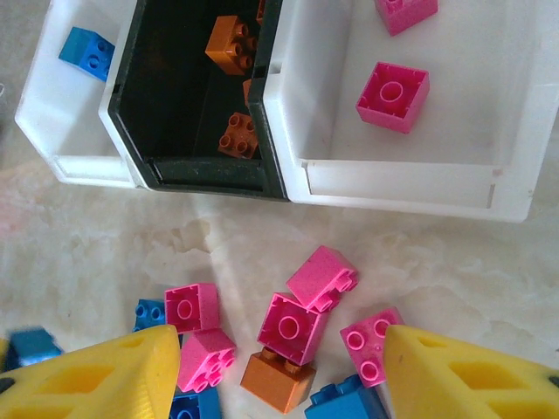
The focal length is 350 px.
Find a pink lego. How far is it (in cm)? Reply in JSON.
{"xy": [393, 98], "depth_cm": 20.7}
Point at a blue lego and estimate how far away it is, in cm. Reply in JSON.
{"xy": [86, 50], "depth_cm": 28.2}
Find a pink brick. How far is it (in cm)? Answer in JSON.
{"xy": [327, 274], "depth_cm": 18.9}
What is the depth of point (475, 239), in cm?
18.8
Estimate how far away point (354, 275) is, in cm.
20.6
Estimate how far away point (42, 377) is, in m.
0.064
